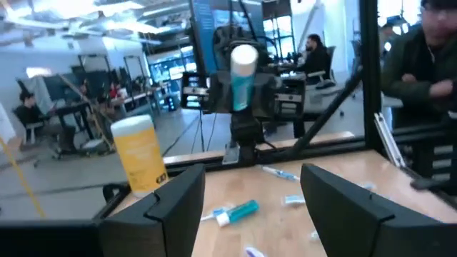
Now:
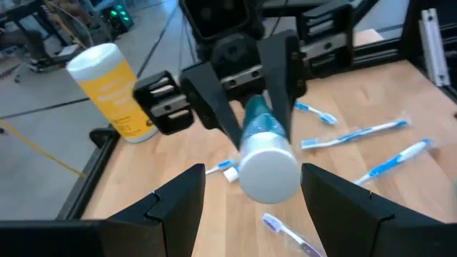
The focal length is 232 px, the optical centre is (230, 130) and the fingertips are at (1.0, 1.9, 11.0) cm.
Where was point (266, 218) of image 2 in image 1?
[249, 250]
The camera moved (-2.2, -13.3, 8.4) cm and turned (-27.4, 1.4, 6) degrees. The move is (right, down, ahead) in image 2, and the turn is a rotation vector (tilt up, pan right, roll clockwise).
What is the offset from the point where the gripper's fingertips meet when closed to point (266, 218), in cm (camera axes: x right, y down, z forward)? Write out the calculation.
In image 1: (249, 250)
Lens distortion: small
Corrected for the turn = (249, 250) rotated by (27.4, -1.4, -6) degrees = (247, 128)
Disparity in y = 128 − 218 = -90 px
Pixels from centre = 128 − 130 = -2 px
Depth = (focal length × move down − pixels from centre × move ahead) ÷ disparity = (232 × (-13.3) − (-2) × 8.4) ÷ (-90) = (-3085.6 − (-16.8)) ÷ (-90) = -3068.8 ÷ (-90) = 34.1 cm
Right of the camera = (x − centre x) × depth ÷ focal length = (266 − 230) × 34.1 ÷ 232 = 5.3 cm
Down from the camera = (y − centre y) × depth ÷ focal length = (218 − 130) × 34.1 ÷ 232 = 12.9 cm
Offset = (right, down, depth) − fingertips = (5.3, 12.9, 34.1) − (1.0, 1.9, 11.0) = (4.3, 11.0, 23.1) cm
Would closing now pinch that exact spot? no
